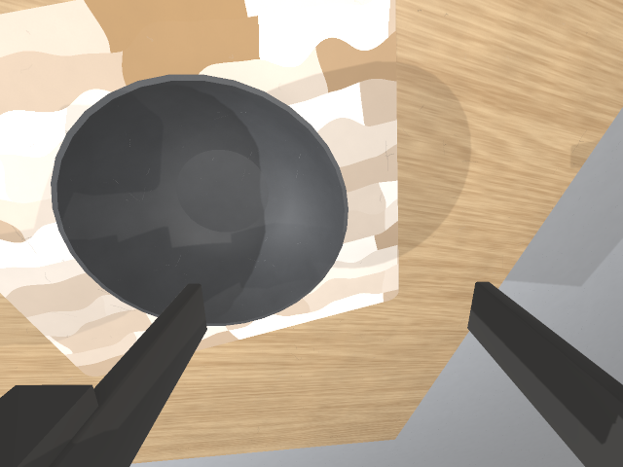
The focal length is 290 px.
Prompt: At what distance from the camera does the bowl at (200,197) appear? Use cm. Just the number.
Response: 25.5

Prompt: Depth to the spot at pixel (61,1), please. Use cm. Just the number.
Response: 18.0

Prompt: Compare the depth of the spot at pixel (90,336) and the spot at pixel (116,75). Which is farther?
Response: spot at pixel (90,336)

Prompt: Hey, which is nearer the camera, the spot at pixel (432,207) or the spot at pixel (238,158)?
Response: spot at pixel (238,158)

